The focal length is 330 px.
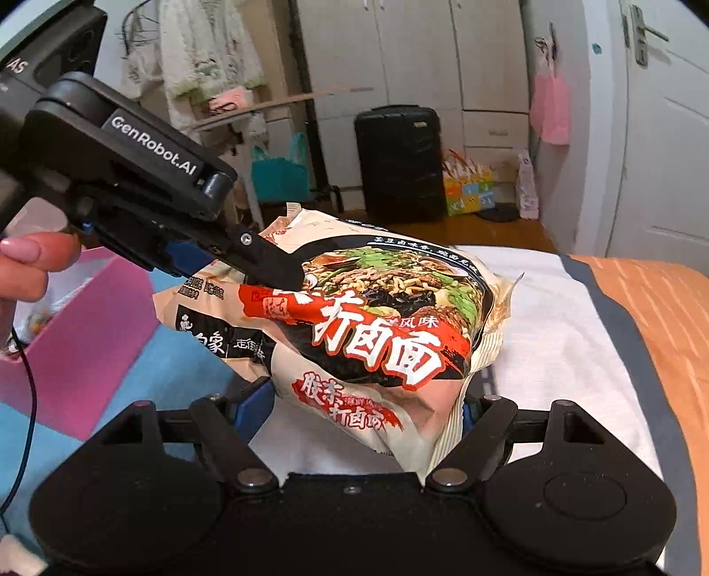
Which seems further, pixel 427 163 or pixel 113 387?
pixel 427 163

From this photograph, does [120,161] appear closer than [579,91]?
Yes

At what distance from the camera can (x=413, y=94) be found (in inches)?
49.40

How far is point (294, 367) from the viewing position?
0.423 feet

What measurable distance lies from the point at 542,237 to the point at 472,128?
59.9 cm

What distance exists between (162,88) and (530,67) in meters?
1.853

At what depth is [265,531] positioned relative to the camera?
0.043 metres

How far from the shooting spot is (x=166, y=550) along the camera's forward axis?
0.110 ft

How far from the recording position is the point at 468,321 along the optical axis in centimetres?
13.0

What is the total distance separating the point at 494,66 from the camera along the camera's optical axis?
3.607 ft

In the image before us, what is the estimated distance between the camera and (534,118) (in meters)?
1.028

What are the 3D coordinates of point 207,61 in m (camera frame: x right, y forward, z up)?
(-0.589, 0.989, 1.015)

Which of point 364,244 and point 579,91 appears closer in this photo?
point 364,244

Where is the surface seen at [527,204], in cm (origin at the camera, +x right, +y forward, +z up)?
(83.5, 135.5, 49.2)

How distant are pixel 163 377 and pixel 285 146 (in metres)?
1.561

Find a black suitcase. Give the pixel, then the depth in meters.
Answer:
[399,160], 1.266 meters

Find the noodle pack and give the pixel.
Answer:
(377, 337)

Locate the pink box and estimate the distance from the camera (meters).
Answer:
(84, 337), 0.236 meters

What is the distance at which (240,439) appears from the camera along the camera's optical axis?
0.072 m

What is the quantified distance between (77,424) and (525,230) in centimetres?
157.1
